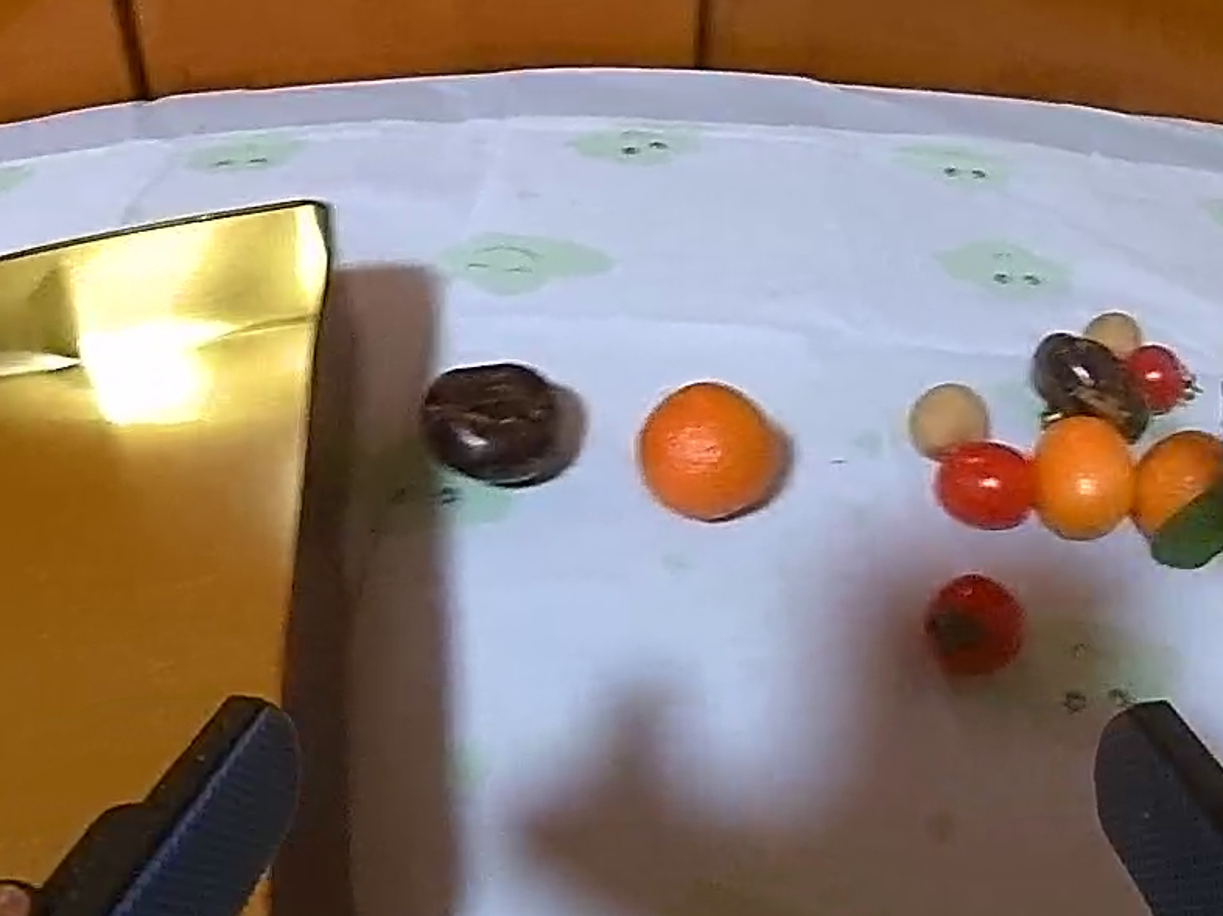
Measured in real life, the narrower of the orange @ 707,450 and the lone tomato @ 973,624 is the lone tomato.
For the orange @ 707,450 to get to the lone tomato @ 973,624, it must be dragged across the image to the right.
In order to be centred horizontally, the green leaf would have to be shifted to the left.
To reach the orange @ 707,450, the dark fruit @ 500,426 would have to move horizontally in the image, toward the right.
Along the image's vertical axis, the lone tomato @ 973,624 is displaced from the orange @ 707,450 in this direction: down.
